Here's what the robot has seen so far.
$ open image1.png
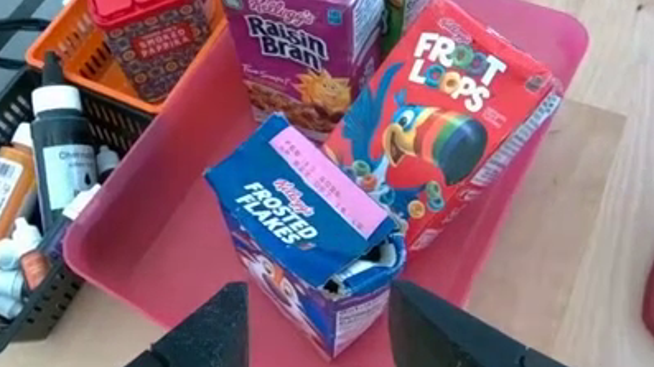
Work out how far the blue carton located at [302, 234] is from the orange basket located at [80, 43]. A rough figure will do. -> Around 26 cm.
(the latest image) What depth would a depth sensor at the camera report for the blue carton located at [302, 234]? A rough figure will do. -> Close to 20 cm.
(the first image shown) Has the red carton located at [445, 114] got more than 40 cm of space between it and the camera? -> No
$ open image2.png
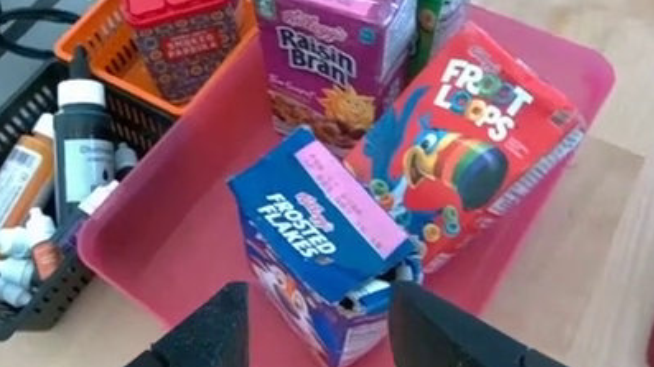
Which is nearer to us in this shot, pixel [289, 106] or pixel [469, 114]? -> The closer one is pixel [469, 114].
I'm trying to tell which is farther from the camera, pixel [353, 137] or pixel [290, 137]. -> Pixel [353, 137] is further away.
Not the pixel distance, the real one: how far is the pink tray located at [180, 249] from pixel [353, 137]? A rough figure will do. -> I get 13 cm.
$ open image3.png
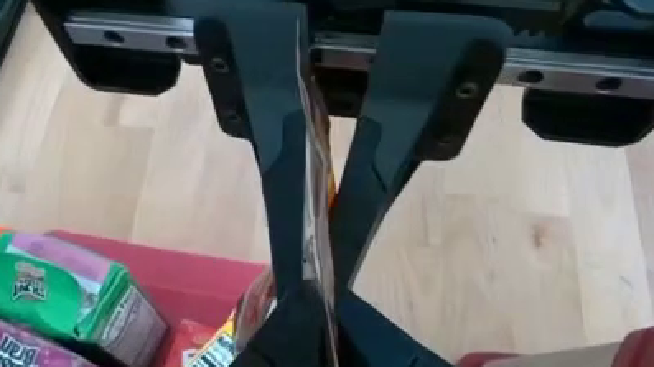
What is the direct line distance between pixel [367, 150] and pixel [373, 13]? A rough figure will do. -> That's roughly 5 cm.
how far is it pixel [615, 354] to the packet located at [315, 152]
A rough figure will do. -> Just about 15 cm.
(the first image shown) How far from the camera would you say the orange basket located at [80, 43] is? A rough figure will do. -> Approximately 36 cm.
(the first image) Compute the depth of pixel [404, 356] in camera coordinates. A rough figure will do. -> It's roughly 10 cm from the lens.
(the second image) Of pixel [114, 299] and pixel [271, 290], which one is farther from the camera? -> pixel [114, 299]
